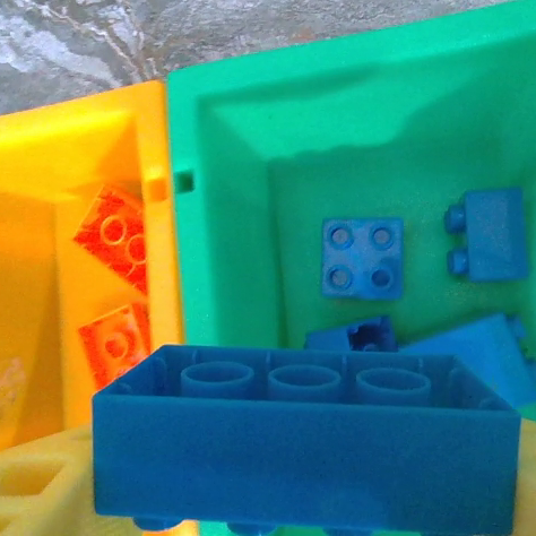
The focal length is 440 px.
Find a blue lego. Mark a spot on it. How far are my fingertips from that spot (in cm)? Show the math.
Where the fingertips would meet: pixel (301, 432), depth ~ 9.3 cm
Blue lego: pixel (258, 440), depth ~ 6.4 cm
Ahead = object depth - fingertip depth = 6.4 - 9.3 = -2.9 cm
Right of the fingertips ~ -0.7 cm
Down from the fingertips ~ -1.0 cm
Straight-line distance = sqrt(ahead**2 + right**2 + down**2) = sqrt((-2.9)**2 + (-0.7)**2 + (-1.0)**2) = 3.1 cm
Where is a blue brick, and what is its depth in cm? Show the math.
Pixel: (361, 248)
Edge pixels: (323, 257), (402, 259)
Size in pixels = sqrt((402 - 323)**2 + (259 - 257)**2) = 79 px
Actual size ~ 3.1 cm
Depth = focal length * actual size / size in pixels = 440 * 3.1 / 79 = 17.3 cm
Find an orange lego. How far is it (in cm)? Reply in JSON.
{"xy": [115, 340], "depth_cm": 20.5}
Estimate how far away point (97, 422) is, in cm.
6.6
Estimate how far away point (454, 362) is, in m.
0.085
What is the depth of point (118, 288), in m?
0.219
